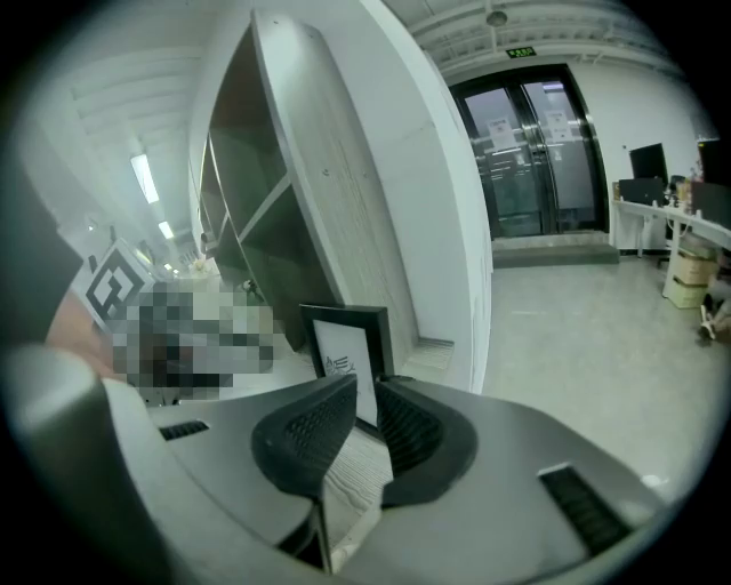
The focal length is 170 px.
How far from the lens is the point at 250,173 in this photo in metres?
0.295

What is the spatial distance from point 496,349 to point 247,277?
1677mm

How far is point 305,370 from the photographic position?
0.307m

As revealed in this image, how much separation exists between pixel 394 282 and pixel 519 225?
3.088 m

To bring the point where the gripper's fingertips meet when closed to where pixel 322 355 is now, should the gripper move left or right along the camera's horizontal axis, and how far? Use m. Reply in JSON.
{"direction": "left", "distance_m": 0.044}

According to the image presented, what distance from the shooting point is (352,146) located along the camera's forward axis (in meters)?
0.176

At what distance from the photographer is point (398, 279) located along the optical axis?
0.249 metres

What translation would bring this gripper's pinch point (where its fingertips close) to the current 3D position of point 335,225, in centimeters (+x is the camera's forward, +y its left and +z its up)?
(5.2, 2.3, 11.4)

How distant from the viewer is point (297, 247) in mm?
396

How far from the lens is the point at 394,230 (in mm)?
244

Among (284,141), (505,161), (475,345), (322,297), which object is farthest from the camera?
(505,161)

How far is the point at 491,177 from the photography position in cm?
199.2

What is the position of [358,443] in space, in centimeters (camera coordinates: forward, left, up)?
(15.8, 1.0, -18.0)

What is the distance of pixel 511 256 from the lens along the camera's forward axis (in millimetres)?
1985

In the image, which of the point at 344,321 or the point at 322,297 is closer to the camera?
the point at 344,321

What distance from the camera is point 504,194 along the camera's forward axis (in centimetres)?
199.4

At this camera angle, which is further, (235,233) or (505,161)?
(505,161)

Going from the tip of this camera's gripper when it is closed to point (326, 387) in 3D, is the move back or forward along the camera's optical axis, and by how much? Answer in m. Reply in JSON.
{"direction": "back", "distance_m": 0.022}

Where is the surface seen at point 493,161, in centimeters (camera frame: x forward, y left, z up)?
(185.3, -191.0, 190.4)

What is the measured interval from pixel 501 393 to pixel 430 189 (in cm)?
116.5

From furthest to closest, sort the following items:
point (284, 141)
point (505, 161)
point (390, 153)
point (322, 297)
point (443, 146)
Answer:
point (505, 161)
point (322, 297)
point (390, 153)
point (443, 146)
point (284, 141)

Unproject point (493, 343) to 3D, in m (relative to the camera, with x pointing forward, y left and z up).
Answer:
(1.097, -0.973, -0.417)

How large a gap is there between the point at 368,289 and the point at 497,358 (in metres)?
1.294

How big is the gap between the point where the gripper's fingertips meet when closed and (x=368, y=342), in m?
0.040

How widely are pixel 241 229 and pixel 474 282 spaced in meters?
0.445

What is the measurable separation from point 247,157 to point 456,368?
24.70 inches
